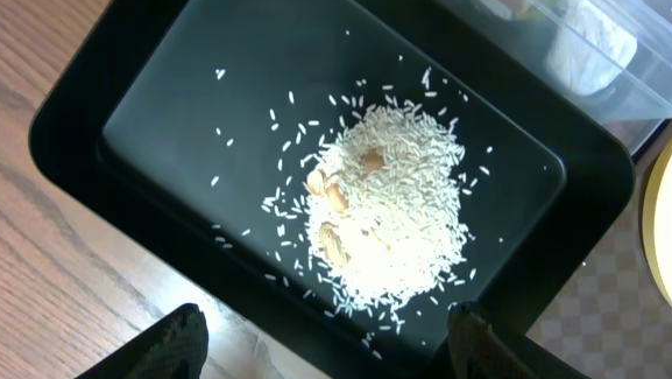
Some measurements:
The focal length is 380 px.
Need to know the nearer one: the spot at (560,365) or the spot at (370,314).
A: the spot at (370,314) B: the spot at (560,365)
B: the spot at (560,365)

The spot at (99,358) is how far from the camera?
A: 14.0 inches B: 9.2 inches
B: 9.2 inches

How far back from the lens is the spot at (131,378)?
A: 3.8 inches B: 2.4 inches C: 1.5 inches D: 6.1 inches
B: 2.4 inches

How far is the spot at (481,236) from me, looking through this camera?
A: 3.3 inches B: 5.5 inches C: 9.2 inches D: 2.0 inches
C: 9.2 inches

